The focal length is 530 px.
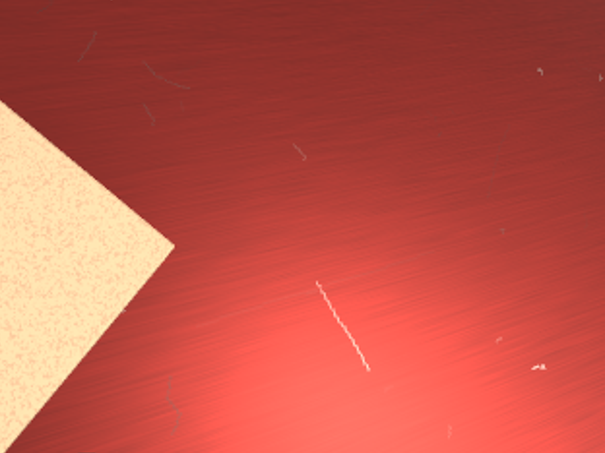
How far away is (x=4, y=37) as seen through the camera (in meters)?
0.161

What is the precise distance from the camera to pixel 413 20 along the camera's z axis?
23.3cm

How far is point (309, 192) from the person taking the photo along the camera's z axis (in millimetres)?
191

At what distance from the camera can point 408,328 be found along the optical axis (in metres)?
0.193

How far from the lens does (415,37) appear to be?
0.231 metres

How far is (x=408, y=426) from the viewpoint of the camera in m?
0.184

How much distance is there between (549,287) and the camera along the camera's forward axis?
221mm

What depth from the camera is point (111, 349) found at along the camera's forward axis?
0.503ft
